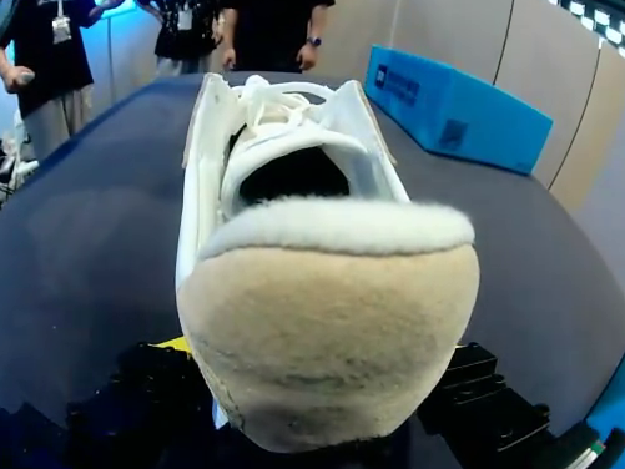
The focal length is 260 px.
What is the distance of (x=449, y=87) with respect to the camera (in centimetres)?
29.5

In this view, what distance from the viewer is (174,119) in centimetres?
36.0

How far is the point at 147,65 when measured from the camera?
51.38 inches

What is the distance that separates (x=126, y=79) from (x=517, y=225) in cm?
220.2

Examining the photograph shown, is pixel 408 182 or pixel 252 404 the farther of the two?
pixel 408 182

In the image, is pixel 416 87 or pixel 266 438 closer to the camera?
pixel 266 438

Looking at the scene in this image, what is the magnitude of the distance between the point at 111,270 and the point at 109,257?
0.01m

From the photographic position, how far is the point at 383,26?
1.28m

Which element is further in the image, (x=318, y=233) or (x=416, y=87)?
(x=416, y=87)

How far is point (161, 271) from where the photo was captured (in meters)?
0.16

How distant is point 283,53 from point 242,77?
0.57 m

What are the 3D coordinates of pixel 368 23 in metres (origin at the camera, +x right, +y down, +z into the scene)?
(0.362, -1.349, 1.247)

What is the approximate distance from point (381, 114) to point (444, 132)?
7.00 inches

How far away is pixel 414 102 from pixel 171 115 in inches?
16.55

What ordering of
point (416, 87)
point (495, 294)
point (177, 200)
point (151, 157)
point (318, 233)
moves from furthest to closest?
point (416, 87), point (151, 157), point (177, 200), point (495, 294), point (318, 233)

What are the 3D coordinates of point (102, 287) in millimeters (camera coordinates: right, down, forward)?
(-145, 37, 136)

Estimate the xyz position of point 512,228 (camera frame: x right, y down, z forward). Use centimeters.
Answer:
(24.3, -0.7, 25.2)

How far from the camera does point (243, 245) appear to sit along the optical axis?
46mm

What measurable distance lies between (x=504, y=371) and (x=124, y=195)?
1.164 ft

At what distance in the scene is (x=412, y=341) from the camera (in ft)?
0.15

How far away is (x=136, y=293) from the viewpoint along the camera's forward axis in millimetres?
140

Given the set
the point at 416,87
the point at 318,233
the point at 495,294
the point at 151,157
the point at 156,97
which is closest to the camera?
the point at 318,233

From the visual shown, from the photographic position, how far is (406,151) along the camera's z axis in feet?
1.16
